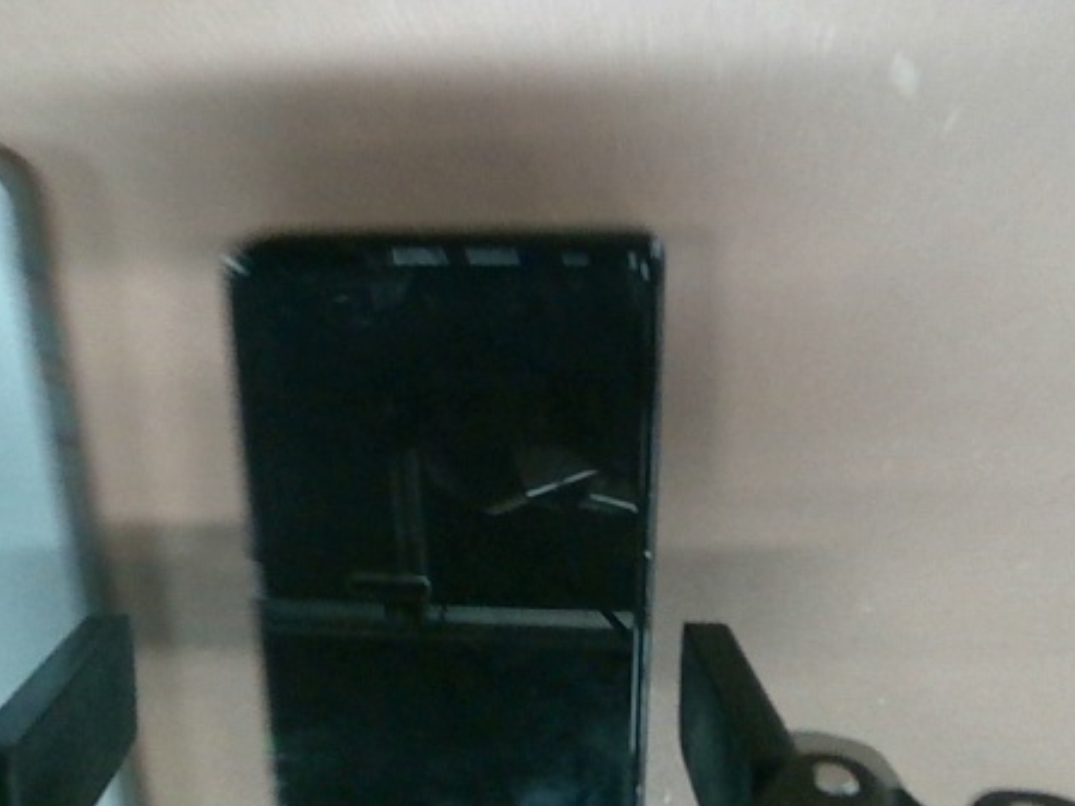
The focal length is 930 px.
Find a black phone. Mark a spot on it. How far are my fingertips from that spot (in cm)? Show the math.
Where the fingertips would meet: at (417, 643), depth ≈ 16.4 cm
Black phone: at (442, 519), depth ≈ 15.0 cm
Ahead = object depth − fingertip depth = 15.0 − 16.4 = -1.4 cm
Right of the fingertips ≈ 0.5 cm
Down from the fingertips ≈ -2.5 cm
Straight-line distance = √(ahead² + right² + down²) = √((-1.4)² + 0.5² + (-2.5)²) = 2.9 cm
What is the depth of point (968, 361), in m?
0.156
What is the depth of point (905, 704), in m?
0.176
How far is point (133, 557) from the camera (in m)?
0.177
